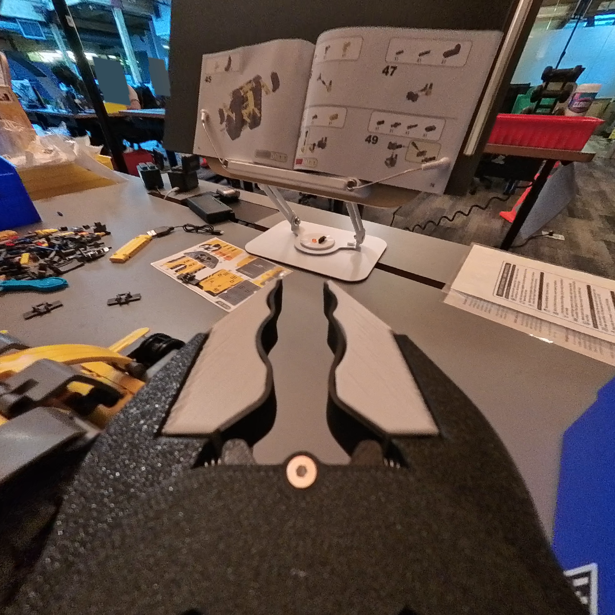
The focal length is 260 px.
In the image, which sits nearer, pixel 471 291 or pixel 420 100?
pixel 420 100

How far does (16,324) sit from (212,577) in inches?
16.85

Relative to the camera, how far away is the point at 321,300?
35.3 cm

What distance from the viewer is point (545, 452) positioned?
20.6 cm

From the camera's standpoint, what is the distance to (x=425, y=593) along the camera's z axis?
0.038m

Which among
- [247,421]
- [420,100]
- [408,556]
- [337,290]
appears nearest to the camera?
[408,556]

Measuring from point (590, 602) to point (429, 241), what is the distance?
474 mm

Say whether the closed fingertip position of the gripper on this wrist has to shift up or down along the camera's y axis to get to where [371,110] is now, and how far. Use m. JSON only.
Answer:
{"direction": "up", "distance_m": 0.184}

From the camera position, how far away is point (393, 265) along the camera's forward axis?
427 millimetres

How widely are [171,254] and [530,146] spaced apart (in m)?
1.559

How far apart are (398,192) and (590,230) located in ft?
10.766

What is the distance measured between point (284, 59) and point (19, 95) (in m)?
6.033

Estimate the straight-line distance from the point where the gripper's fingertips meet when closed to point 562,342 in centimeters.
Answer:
33.2

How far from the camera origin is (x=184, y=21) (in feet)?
1.181

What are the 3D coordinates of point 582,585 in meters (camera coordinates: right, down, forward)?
(0.133, 0.135, 0.125)

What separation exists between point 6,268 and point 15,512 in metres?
0.487

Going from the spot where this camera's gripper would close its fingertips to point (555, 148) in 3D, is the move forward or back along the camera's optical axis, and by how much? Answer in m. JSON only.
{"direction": "forward", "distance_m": 0.964}

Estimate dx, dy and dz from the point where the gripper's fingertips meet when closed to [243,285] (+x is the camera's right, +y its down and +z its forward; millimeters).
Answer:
(-94, -17, 224)

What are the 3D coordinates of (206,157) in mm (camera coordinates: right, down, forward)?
(-154, -228, 393)

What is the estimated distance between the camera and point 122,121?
9.468ft

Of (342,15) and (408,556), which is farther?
(342,15)

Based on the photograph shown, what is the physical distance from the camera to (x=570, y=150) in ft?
3.486

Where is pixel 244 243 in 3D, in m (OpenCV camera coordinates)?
(-0.117, -0.119, 0.481)

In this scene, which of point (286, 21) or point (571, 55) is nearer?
point (286, 21)

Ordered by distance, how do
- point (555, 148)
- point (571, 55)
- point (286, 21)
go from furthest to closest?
point (571, 55) > point (555, 148) > point (286, 21)

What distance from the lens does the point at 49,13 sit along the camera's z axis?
4143 mm

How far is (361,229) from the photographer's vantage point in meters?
0.420
